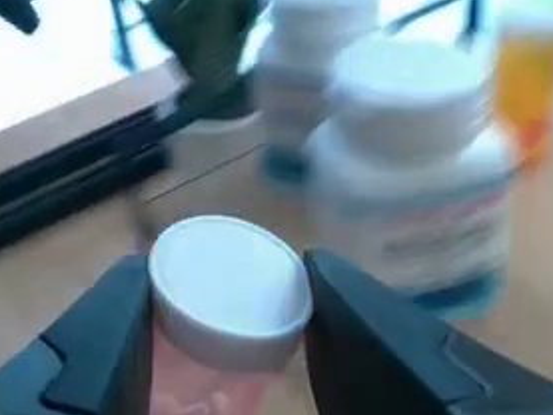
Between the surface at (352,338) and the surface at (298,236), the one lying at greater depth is the surface at (298,236).
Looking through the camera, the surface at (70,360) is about 6.7 centimeters away.
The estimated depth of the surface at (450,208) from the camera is 17.9 centimeters.
